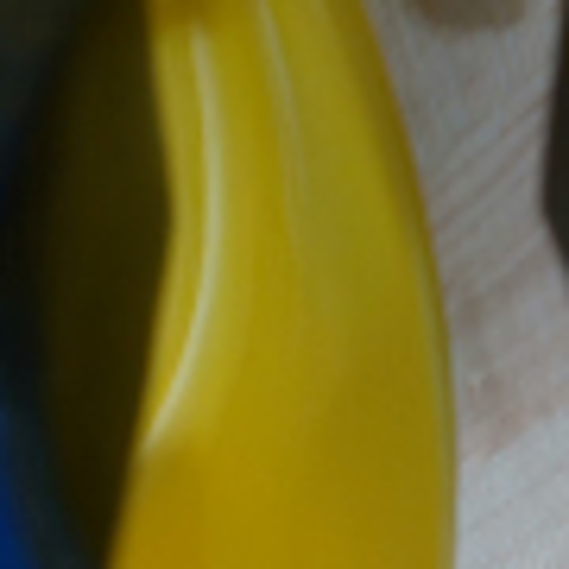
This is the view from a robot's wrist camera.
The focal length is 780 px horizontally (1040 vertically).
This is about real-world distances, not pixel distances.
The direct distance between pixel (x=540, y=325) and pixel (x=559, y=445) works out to 1.8 cm.
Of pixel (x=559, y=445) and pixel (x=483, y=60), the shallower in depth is pixel (x=483, y=60).
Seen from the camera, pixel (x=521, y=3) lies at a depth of 8.4 cm.
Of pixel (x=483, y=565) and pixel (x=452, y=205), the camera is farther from pixel (x=483, y=565).
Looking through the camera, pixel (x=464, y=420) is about 10.9 cm away.
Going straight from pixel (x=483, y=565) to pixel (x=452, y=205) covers 5.0 cm.
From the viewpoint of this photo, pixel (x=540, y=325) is 10.4 cm away.
